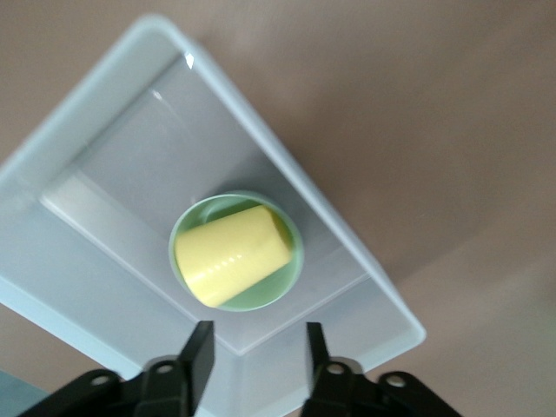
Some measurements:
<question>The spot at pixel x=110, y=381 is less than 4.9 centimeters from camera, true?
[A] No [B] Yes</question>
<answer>A</answer>
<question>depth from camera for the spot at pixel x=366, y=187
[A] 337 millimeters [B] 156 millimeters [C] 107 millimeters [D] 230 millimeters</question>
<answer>A</answer>
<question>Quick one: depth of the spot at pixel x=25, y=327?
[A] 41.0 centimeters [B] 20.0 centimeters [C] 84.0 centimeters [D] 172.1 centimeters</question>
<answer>A</answer>
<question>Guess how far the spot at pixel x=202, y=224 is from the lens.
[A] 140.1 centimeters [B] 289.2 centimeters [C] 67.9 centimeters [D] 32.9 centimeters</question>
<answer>D</answer>
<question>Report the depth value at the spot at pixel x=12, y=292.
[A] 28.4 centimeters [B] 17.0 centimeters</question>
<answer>A</answer>
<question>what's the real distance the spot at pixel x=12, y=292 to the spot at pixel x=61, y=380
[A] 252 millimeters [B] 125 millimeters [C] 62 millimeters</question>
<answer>A</answer>
